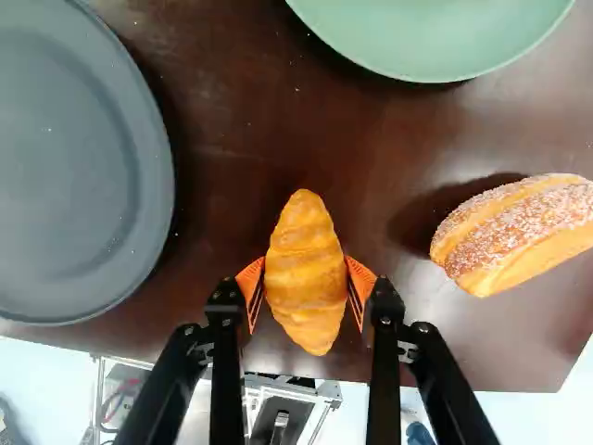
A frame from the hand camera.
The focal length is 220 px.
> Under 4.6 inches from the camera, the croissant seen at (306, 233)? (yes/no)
no
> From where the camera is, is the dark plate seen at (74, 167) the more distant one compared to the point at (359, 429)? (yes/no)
no
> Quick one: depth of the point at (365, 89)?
7 inches
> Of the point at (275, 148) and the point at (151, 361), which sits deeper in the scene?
the point at (151, 361)
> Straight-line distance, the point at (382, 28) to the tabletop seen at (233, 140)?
5 inches
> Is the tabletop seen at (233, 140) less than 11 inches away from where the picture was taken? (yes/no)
yes
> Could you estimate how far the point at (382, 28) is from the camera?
6 inches
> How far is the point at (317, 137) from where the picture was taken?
7 inches
